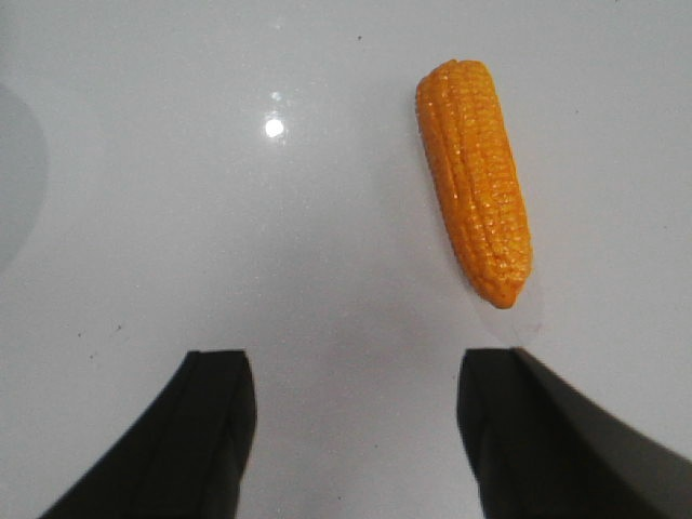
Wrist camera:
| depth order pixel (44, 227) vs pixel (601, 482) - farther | pixel (44, 227) |
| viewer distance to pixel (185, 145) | 33.7 cm |
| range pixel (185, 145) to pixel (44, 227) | 9.8 cm |
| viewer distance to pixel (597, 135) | 31.5 cm |
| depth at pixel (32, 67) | 36.5 cm |
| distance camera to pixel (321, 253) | 30.8 cm |
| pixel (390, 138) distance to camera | 32.6 cm |
